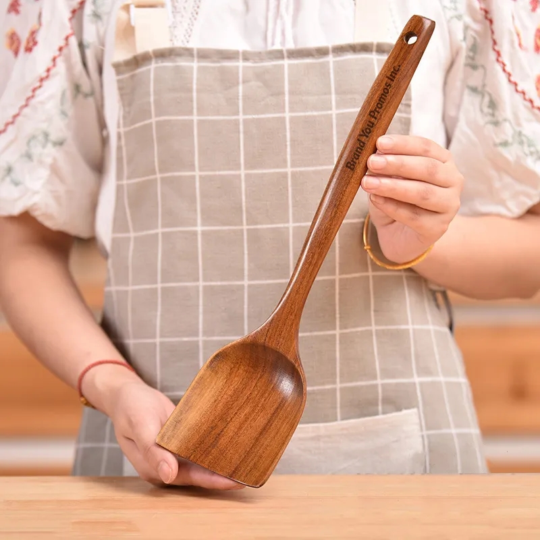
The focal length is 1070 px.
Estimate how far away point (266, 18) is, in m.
0.906
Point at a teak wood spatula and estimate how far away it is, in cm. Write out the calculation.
Position in the image: (267, 356)
Endpoints: (213, 468), (422, 19)
Span in the image = sqrt((422 - 213)**2 + (468 - 19)**2) = 495 px
Actual span ~ 34.7 cm
Depth = focal length * actual span / span in the image = 1070 * 34.7 / 495 = 75.0 cm
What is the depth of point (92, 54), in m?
0.931
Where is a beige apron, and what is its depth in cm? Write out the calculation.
Position in the image: (246, 245)
Endpoints: (151, 52), (394, 471)
Span in the image = sqrt((394 - 151)**2 + (471 - 52)**2) = 484 px
Actual span ~ 40.1 cm
Depth = focal length * actual span / span in the image = 1070 * 40.1 / 484 = 88.7 cm
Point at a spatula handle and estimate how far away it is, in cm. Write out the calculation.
Position in the image: (350, 169)
Endpoints: (275, 336), (420, 17)
Span in the image = sqrt((420 - 275)**2 + (336 - 17)**2) = 350 px
Actual span ~ 24.5 cm
Depth = focal length * actual span / span in the image = 1070 * 24.5 / 350 = 74.9 cm
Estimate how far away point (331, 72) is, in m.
0.881
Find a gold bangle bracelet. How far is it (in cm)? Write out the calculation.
Position in the image: (385, 264)
Endpoints: (364, 239), (414, 264)
Span in the image = sqrt((414 - 364)**2 + (264 - 239)**2) = 56 px
Actual span ~ 4.4 cm
Depth = focal length * actual span / span in the image = 1070 * 4.4 / 56 = 84.1 cm
